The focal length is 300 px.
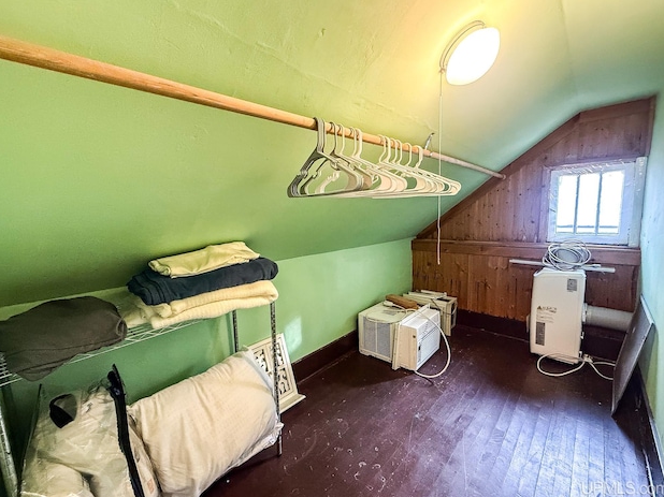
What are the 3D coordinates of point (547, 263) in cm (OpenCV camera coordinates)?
(191, 13, 265)

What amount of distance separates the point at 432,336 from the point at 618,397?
1.18 meters

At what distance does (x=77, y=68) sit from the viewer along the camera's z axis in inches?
21.4

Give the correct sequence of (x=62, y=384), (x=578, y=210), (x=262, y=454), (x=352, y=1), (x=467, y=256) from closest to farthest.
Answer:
(x=352, y=1) → (x=62, y=384) → (x=262, y=454) → (x=578, y=210) → (x=467, y=256)

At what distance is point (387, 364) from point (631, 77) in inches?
103

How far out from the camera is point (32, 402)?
1248 mm

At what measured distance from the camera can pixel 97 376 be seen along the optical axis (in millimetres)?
1398

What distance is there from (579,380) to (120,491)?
2.89 metres

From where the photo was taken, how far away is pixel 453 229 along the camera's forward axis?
3267 millimetres

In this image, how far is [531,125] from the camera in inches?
86.4

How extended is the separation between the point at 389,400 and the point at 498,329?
1.66 m

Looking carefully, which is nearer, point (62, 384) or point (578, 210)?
point (62, 384)

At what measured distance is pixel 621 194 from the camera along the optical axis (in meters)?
2.48

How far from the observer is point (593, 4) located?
1204 mm

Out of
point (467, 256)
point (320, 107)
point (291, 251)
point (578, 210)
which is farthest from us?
point (467, 256)

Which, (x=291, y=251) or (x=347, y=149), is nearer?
(x=347, y=149)

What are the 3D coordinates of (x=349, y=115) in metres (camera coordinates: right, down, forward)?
(0.07, -0.54, 1.21)

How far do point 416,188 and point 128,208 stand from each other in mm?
1143

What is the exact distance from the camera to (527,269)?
2.87m

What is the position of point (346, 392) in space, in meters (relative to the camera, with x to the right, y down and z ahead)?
(0.11, 1.06, 2.21)

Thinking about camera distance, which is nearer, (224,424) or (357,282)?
(224,424)

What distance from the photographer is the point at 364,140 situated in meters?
1.13

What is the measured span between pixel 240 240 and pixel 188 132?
0.80 meters
